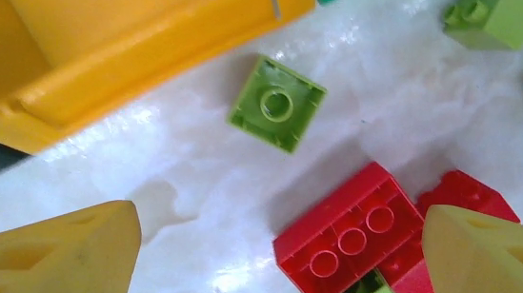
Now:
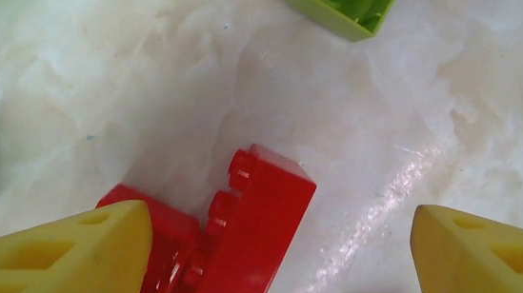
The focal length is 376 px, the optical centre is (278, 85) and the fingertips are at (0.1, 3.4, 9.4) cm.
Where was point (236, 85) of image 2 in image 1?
[466, 126]
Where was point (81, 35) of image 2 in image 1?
[390, 52]
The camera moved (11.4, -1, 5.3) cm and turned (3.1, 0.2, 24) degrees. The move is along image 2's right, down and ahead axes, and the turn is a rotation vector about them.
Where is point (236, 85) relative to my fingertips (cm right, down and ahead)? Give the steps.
In image 1: (466, 126)
Lens distortion: small
Without the rotation = (466, 126) rotated by (-3.1, -0.2, -24) degrees = (469, 66)
Parallax in x = 469 − 236 = 233 px
Pixels from centre = 469 − 278 = 191 px
Depth = (focal length × move right − pixels from centre × move ahead) ÷ parallax = (376 × 11.4 − 191 × 5.3) ÷ 233 = (4286.4 − 1012.3) ÷ 233 = 3274.1 ÷ 233 = 14.1 cm
Right of the camera = (x − centre x) × depth ÷ focal length = (236 − 278) × 14.1 ÷ 376 = -1.6 cm
Down from the camera = (y − centre y) × depth ÷ focal length = (85 − 85) × 14.1 ÷ 376 = 0.0 cm
From the fingertips = (right, down, depth) − fingertips = (-1.6, 0.0, 14.1) − (0.1, 3.4, 9.4) = (-1.7, -3.4, 4.7) cm
Would closing now pinch that exact spot? no
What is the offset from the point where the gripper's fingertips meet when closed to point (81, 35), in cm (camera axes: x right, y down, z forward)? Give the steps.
In image 1: (390, 52)
Lens distortion: small
Without the rotation = (390, 52) rotated by (-3.1, -0.2, -24) degrees = (369, 30)
Parallax in x = 369 − 81 = 288 px
Pixels from centre = 369 − 278 = 91 px
Depth = (focal length × move right − pixels from centre × move ahead) ÷ parallax = (376 × 11.4 − 91 × 5.3) ÷ 288 = (4286.4 − 482.3) ÷ 288 = 3804.1 ÷ 288 = 13.2 cm
Right of the camera = (x − centre x) × depth ÷ focal length = (81 − 278) × 13.2 ÷ 376 = -6.9 cm
Down from the camera = (y − centre y) × depth ÷ focal length = (35 − 85) × 13.2 ÷ 376 = -1.8 cm
From the fingertips = (right, down, depth) − fingertips = (-6.9, -1.8, 13.2) − (0.1, 3.4, 9.4) = (-7.0, -5.2, 3.8) cm
Would closing now pinch that exact spot? no
